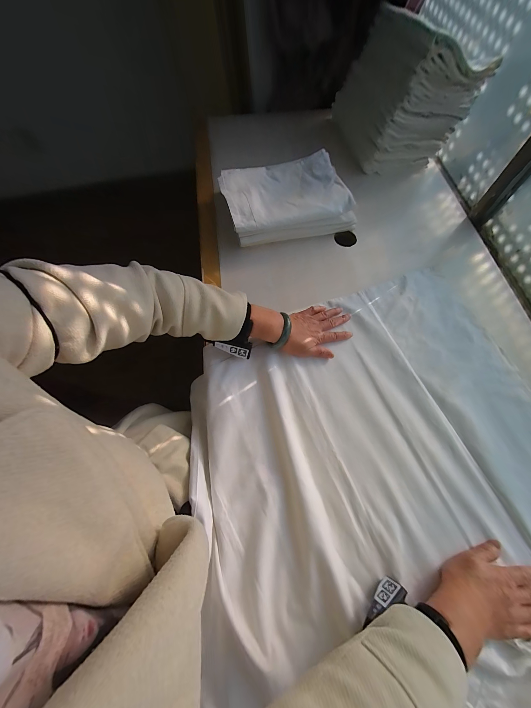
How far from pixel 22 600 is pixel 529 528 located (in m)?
0.617

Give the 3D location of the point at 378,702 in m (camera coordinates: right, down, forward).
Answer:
(0.093, 0.289, 0.207)

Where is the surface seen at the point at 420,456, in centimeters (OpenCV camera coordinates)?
(26.0, 17.1, 41.8)

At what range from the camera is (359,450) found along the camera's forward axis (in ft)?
1.372

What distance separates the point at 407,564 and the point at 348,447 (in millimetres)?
173

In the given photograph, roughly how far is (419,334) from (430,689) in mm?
475

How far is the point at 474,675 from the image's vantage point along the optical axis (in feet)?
1.085

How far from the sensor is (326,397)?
45.5 cm

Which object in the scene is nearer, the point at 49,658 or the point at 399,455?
the point at 49,658

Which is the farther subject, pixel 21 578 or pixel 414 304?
pixel 414 304

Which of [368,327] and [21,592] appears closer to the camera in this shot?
[21,592]

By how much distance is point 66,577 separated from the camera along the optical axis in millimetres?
150

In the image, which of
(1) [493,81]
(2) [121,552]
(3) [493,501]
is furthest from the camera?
(1) [493,81]

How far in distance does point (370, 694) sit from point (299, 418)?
29.0 cm

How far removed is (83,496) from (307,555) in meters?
0.322

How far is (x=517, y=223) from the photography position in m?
0.577

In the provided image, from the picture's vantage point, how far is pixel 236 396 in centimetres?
44.6

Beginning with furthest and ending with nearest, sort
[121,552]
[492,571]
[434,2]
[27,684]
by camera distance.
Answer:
1. [434,2]
2. [492,571]
3. [121,552]
4. [27,684]

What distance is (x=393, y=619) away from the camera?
280 millimetres

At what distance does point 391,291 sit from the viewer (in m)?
0.549

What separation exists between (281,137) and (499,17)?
1.825 ft

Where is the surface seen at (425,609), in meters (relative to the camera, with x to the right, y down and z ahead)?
(0.188, 0.301, 0.294)

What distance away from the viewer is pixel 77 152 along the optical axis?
937 mm
